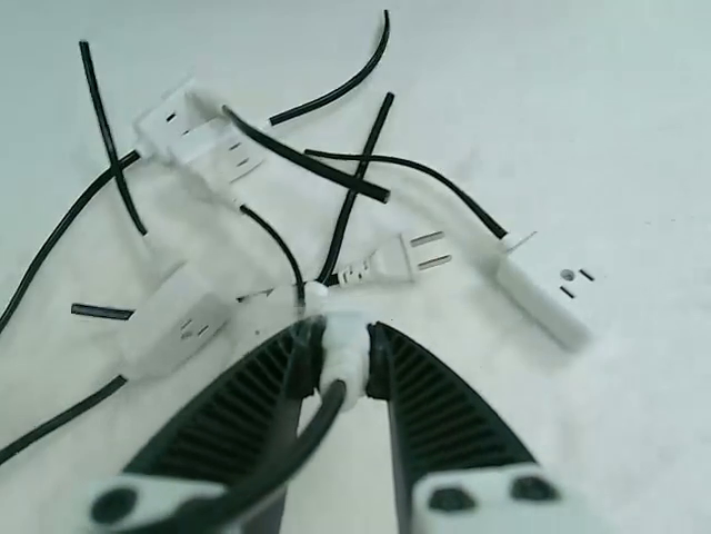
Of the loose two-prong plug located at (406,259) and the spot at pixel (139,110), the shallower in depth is the loose two-prong plug located at (406,259).
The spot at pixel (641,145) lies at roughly 25.6 cm from the camera.
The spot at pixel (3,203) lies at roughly 30.0 cm from the camera.
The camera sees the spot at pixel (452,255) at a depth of 24.1 cm.
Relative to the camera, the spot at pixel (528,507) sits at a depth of 7.1 cm.
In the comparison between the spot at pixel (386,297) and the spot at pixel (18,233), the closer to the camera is the spot at pixel (386,297).
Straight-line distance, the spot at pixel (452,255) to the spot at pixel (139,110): 22.6 cm.
